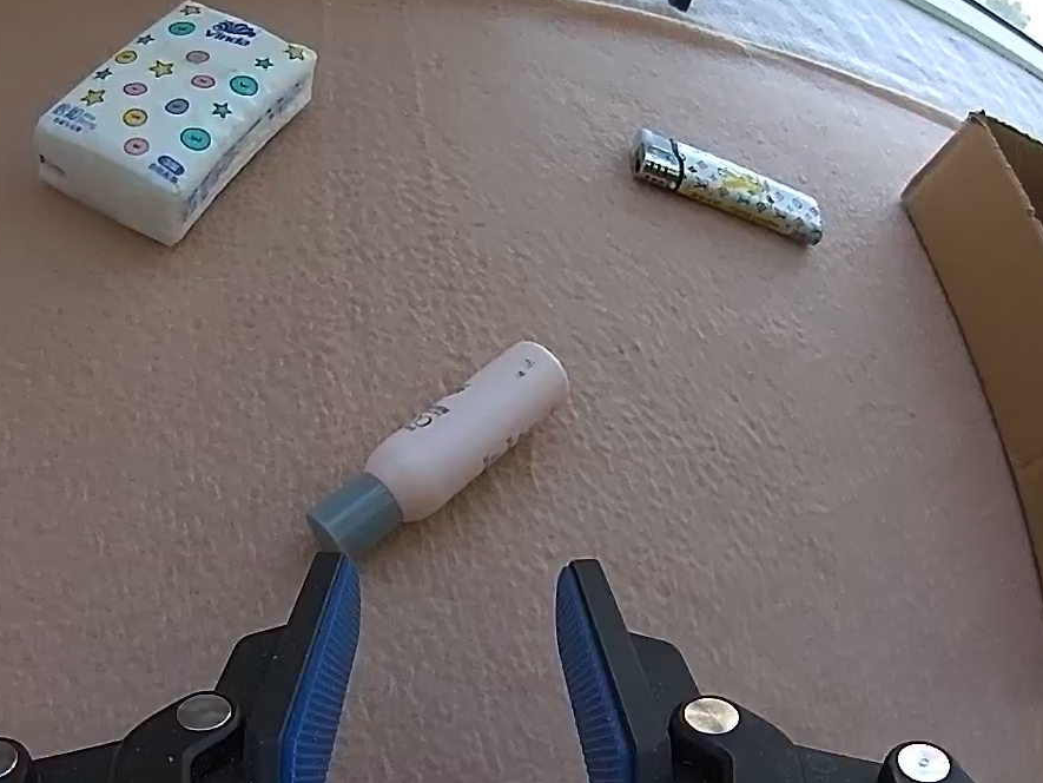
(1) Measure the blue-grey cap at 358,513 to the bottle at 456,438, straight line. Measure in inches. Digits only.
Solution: 1.1
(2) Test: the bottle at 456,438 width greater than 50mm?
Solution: no
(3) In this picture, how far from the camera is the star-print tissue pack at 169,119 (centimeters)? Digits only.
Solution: 17.5
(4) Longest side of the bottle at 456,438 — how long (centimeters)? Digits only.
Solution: 7.2
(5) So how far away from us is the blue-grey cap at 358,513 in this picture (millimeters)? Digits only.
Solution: 154
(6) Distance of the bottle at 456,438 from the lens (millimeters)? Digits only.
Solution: 166
